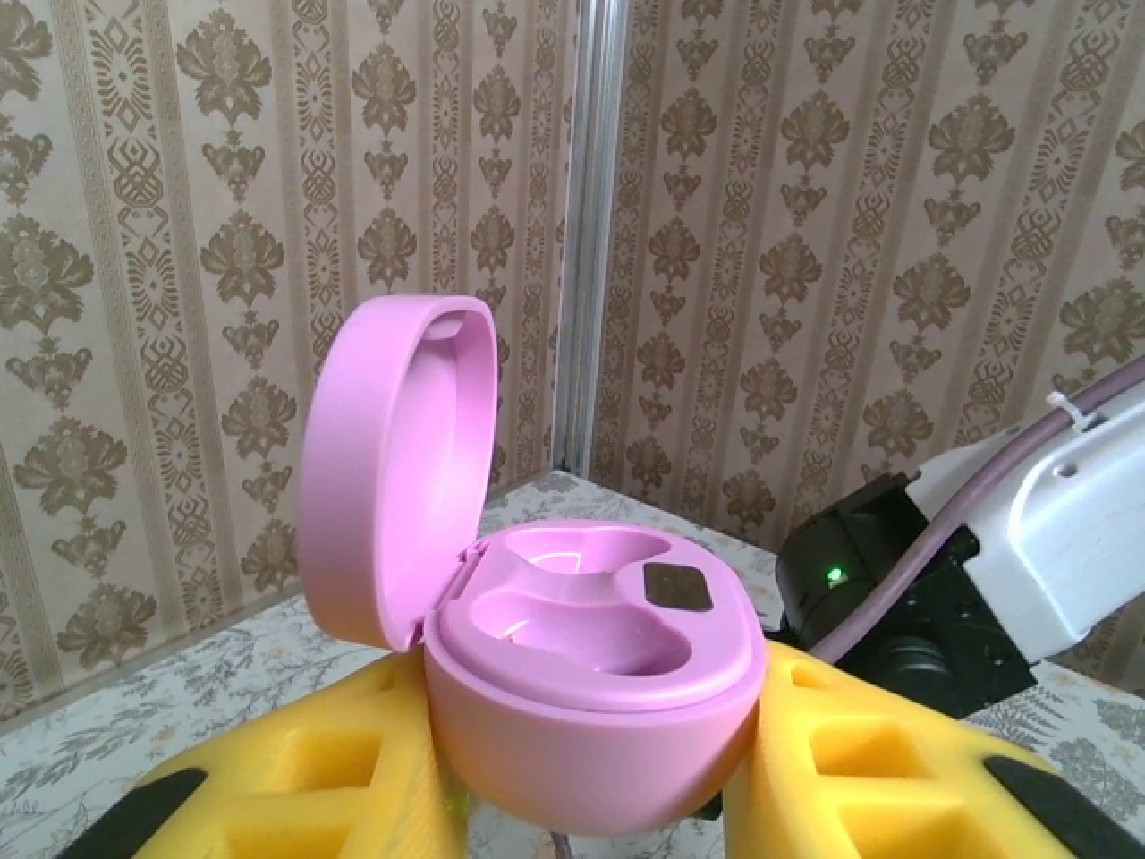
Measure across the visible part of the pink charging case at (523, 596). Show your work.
Actual span ≈ 6.0 cm
Edge pixels: (320, 378), (710, 797)
Span in the image = sqrt((710 - 320)^2 + (797 - 378)^2) = 572 px
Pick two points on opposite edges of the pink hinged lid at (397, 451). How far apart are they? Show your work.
Actual span ≈ 4.1 cm
Edge pixels: (370, 644), (420, 295)
Span in the image = sqrt((420 - 370)^2 + (644 - 295)^2) = 353 px
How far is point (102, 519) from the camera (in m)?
0.518
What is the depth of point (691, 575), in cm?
9.3
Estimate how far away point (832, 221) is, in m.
0.697
